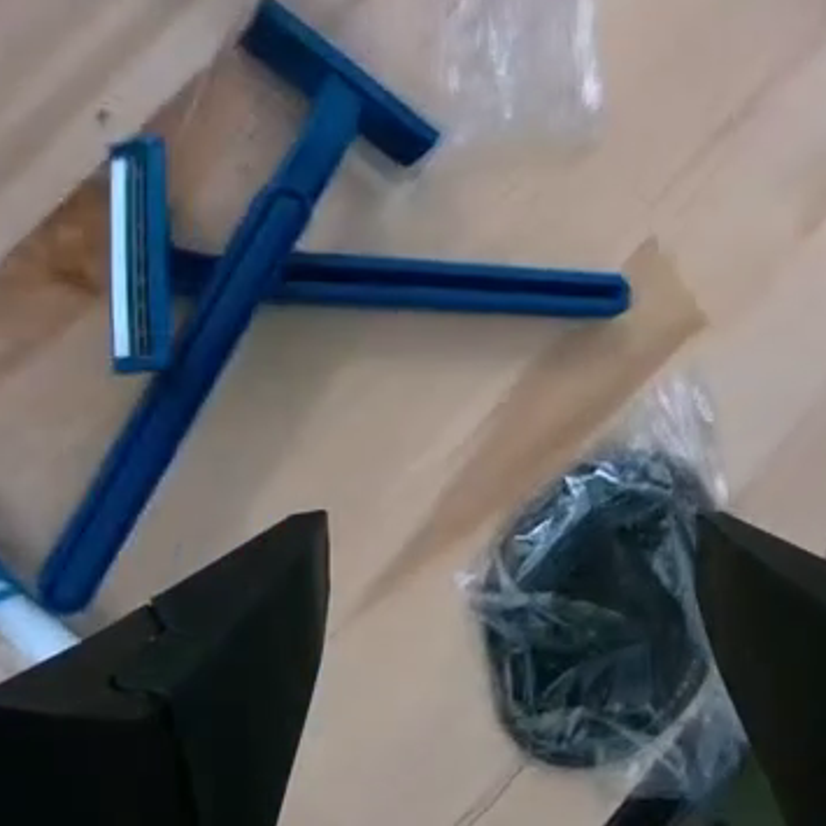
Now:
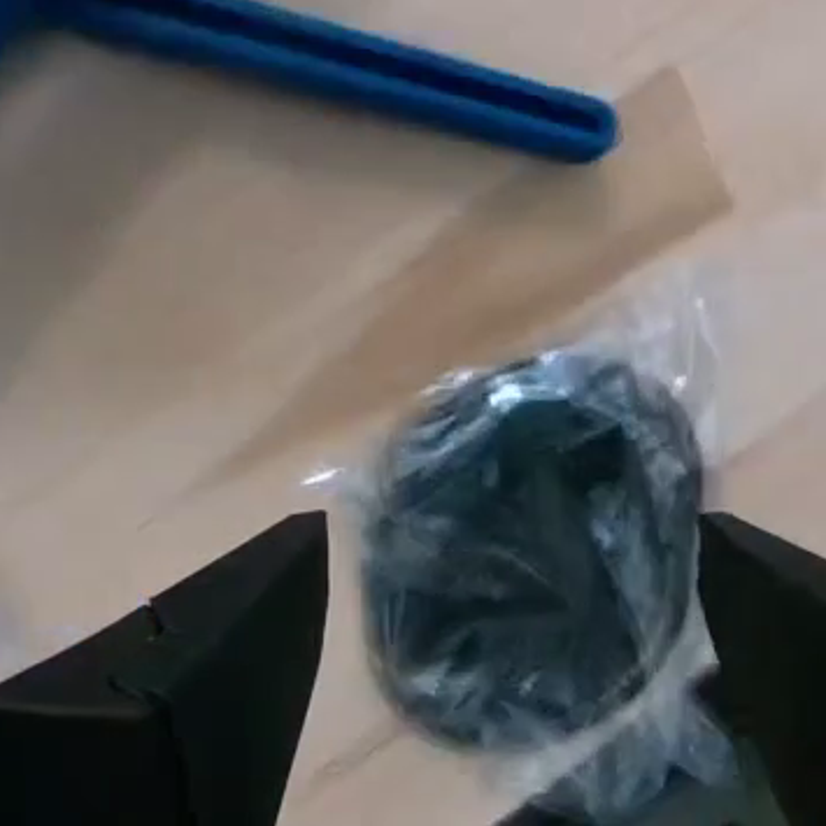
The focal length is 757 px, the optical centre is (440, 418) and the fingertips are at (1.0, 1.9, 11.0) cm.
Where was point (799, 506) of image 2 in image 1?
[784, 522]
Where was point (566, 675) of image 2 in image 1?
[648, 688]
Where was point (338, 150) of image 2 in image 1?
[442, 340]
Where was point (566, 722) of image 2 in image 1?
[653, 726]
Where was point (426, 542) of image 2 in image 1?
[538, 612]
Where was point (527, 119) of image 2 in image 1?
[570, 300]
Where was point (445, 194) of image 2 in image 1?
[518, 355]
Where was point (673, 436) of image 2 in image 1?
[694, 493]
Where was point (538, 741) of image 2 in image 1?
[635, 745]
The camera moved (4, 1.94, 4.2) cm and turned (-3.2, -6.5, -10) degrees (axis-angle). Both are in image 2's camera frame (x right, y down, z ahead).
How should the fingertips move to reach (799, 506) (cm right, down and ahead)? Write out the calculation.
Same point in image 1: (784, 522)
Lens distortion: small
Corrected for the turn = (784, 522) rotated by (3.2, 6.5, 10) degrees = (868, 553)
Disparity in x = 868 - 799 = 69 px
Pixels from centre = 868 - 440 = 428 px
Depth = (focal length * move right - pixels from centre * move ahead) / disparity = (757 * 4 - 428 * 4.2) / 69 = (3028 - 1797.6) / 69 = 1230.4 / 69 = 17.8 cm
Right of the camera = (x - centre x) * depth / focal length = (799 - 440) * 17.8 / 757 = 8.4 cm
Down from the camera = (y - centre y) * depth / focal length = (506 - 418) * 17.8 / 757 = 2.1 cm
From the fingertips = (right, down, depth) - fingertips = (8.4, 2.1, 17.8) - (1.0, 1.9, 11.0) = (7.4, 0.2, 6.8) cm
Would closing now pinch that exact spot? no
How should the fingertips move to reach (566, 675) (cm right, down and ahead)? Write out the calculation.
Same point in image 1: (648, 688)
Lens distortion: small
Corrected for the turn = (648, 688) rotated by (3.2, 6.5, 10) degrees = (690, 690)
Disparity in x = 690 - 566 = 124 px
Pixels from centre = 690 - 440 = 250 px
Depth = (focal length * move right - pixels from centre * move ahead) / disparity = (757 * 4 - 250 * 4.2) / 124 = (3028 - 1050) / 124 = 1978 / 124 = 16.0 cm
Right of the camera = (x - centre x) * depth / focal length = (566 - 440) * 16.0 / 757 = 2.7 cm
Down from the camera = (y - centre y) * depth / focal length = (675 - 418) * 16.0 / 757 = 5.4 cm
From the fingertips = (right, down, depth) - fingertips = (2.7, 5.4, 16.0) - (1.0, 1.9, 11.0) = (1.7, 3.5, 5.0) cm
Would closing now pinch that exact spot? no
